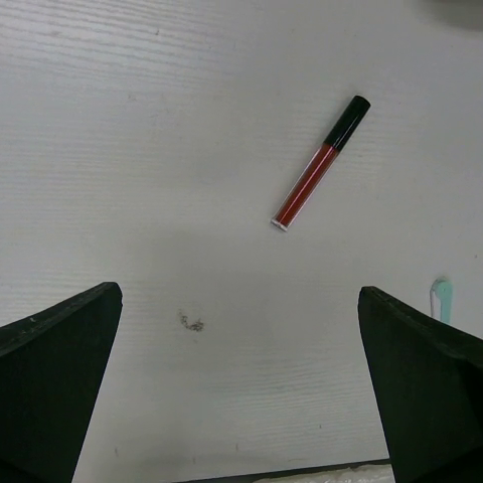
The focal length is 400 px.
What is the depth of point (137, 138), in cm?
24.6
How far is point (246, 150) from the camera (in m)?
0.262
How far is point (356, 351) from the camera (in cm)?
32.1
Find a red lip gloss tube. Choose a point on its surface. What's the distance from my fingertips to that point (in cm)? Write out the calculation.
Where the fingertips would meet: pixel (237, 292), depth ≈ 14.9 cm
Red lip gloss tube: pixel (357, 110), depth ≈ 26.1 cm
Forward = object depth - fingertip depth = 26.1 - 14.9 = 11.2 cm
Right of the fingertips ≈ 7.6 cm
Down from the fingertips ≈ -10.9 cm
Straight-line distance = √(forward² + right² + down²) = √(11.2² + 7.6² + (-10.9)²) = 17.4 cm
